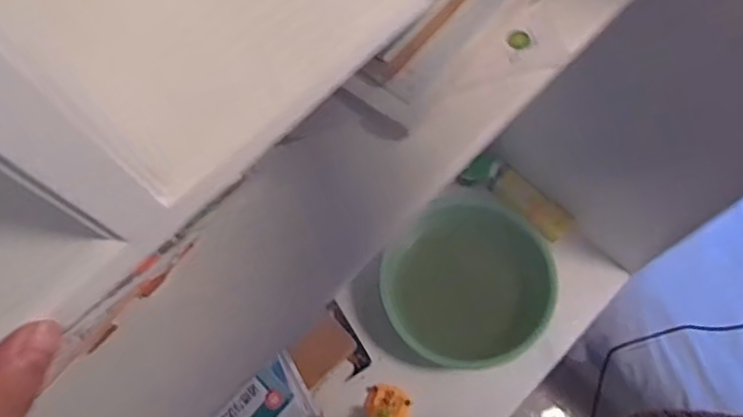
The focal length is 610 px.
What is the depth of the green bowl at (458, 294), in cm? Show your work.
Edge pixels: (379, 283), (558, 283)
Physical size ~ 31.0 cm
Apparent size = 558 - 379 = 179 px
Distance = focal length * physical size / apparent size = 610 * 31.0 / 179 = 105.6 cm
